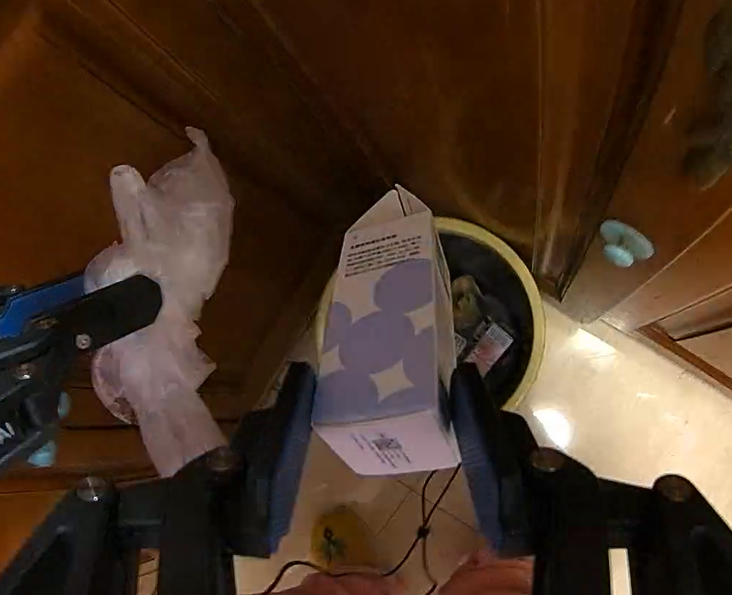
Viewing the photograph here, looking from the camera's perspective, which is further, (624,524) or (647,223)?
(647,223)

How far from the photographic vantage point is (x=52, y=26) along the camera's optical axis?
18.6 cm

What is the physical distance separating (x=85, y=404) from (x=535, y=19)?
469 millimetres

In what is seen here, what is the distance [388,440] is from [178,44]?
12.29 inches

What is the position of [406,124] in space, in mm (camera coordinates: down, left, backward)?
(-131, -30, -320)

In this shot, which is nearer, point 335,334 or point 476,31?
point 335,334

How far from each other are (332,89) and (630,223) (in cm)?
25.5

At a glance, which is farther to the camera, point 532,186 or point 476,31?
point 532,186

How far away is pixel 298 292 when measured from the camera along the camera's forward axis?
0.639 meters

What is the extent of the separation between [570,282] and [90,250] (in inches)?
17.60

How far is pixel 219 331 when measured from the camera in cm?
52.3

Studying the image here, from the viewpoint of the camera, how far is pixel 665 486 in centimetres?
6.5

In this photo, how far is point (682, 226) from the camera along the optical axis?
17.8cm

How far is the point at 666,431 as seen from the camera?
1.694 feet

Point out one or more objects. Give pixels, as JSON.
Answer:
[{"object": "glove", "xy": [177, 223]}, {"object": "thin black cable", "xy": [423, 529]}]

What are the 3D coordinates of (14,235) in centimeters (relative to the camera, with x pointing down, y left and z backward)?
(-3.7, 25.0, -24.1)

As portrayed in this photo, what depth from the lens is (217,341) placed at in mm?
531

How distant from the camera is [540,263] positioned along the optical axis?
0.452 meters
